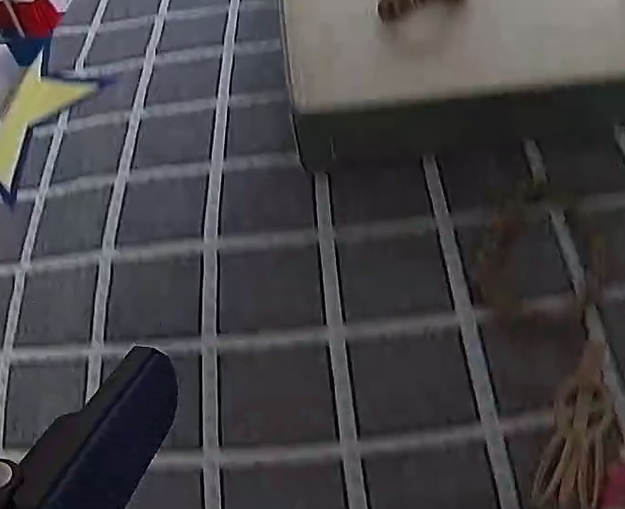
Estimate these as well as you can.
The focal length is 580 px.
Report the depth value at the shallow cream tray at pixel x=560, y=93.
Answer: I'd say 19.6 centimeters.
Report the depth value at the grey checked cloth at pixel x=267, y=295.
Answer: I'd say 20.1 centimeters.
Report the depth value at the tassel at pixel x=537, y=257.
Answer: I'd say 19.4 centimeters.
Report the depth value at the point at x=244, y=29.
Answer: I'd say 28.6 centimeters.
